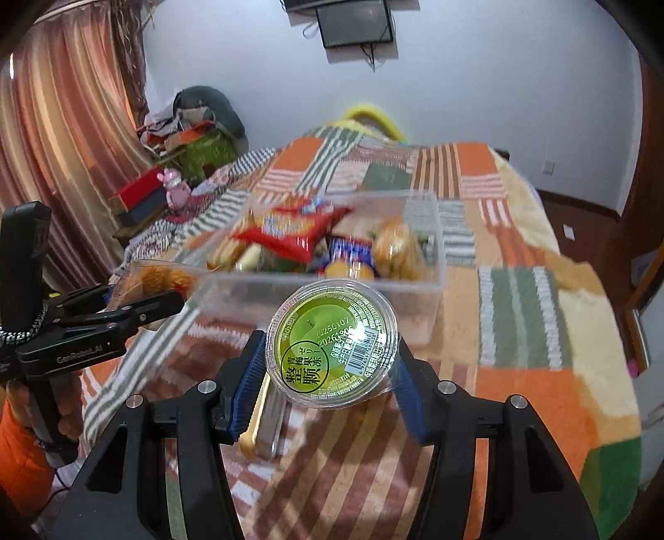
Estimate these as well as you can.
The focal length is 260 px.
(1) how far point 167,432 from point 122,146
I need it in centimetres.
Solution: About 204.9 cm, straight-line.
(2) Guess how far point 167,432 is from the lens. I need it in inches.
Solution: 2.4 in from the camera.
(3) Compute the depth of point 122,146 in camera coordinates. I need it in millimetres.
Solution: Close to 1218 mm.
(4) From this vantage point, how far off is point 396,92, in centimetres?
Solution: Looks like 116.9 cm.
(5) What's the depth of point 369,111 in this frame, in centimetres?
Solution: Somewhere near 129.1 cm.
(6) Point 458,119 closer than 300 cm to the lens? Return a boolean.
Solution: true
